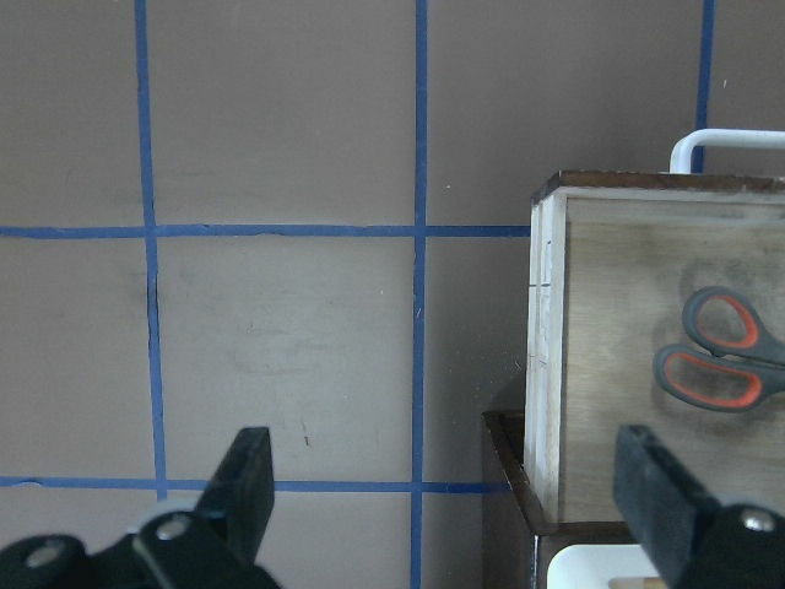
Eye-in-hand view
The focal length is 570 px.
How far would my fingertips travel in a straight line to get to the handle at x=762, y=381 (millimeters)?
329 mm
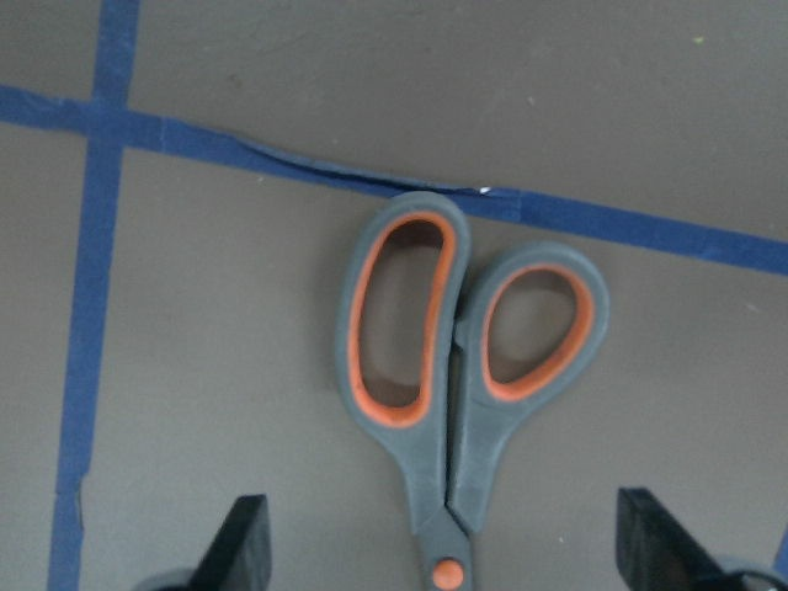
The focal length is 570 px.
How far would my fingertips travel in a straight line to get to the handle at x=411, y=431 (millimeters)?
24 mm
